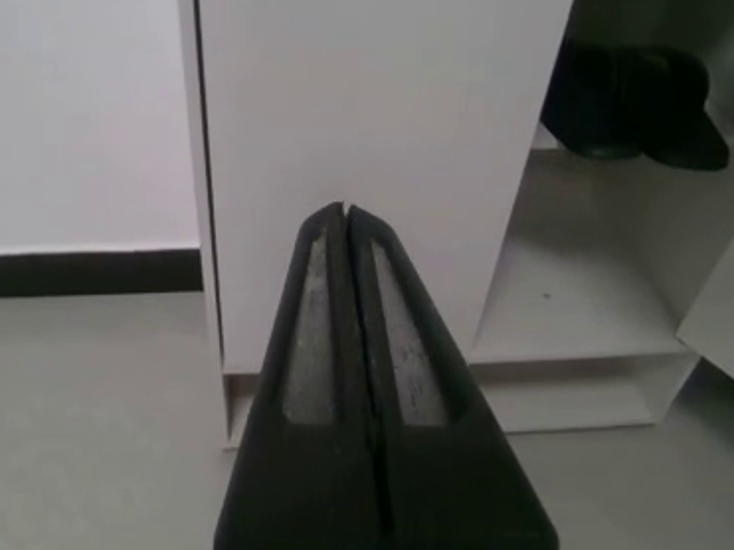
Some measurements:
Query: Which of the spot at pixel column 113, row 78 and the spot at pixel column 701, row 159 is at the front, depth-wise?
Result: The spot at pixel column 701, row 159
Query: Which of the spot at pixel column 60, row 84 and the spot at pixel column 509, row 402 is at the front, depth-wise?
Result: The spot at pixel column 60, row 84
Query: Which of the spot at pixel column 594, row 319 and the spot at pixel column 450, row 10 is at the front, depth-wise?
Result: The spot at pixel column 450, row 10
Query: Depth estimate for the spot at pixel column 693, row 291, please. Round it.
Result: Approx. 27 in
Query: How much is the distance from the spot at pixel column 701, row 159 to the spot at pixel column 60, row 84? Round it.
Result: Approx. 24 in
